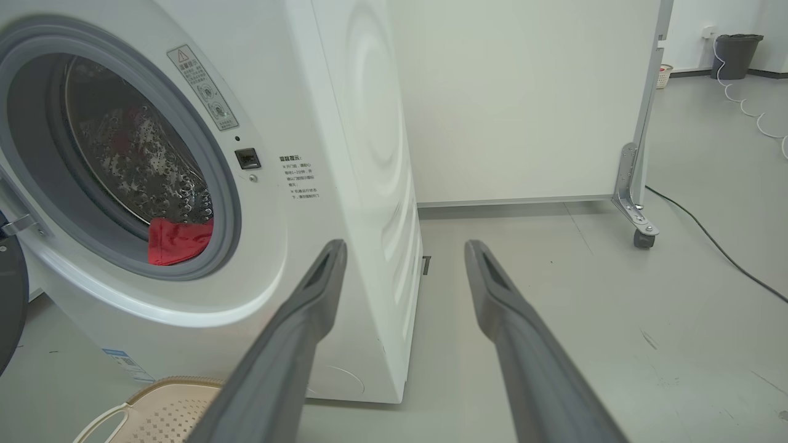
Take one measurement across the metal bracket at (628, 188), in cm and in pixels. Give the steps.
Physical size: about 20.4 cm
Edge pixels: (621, 156), (639, 231)
Apparent size = sqrt((639 - 621)^2 + (231 - 156)^2) = 77 px
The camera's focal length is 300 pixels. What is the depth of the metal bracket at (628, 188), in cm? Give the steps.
Distance = focal length * physical size / apparent size = 300 * 20.4 / 77 = 79.5 cm
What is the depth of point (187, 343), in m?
0.47
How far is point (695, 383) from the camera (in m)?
0.46
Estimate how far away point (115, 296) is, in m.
0.45
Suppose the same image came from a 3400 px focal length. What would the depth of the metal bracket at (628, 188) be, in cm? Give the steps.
Distance = focal length * physical size / apparent size = 3400 * 20.4 / 77 = 900.8 cm
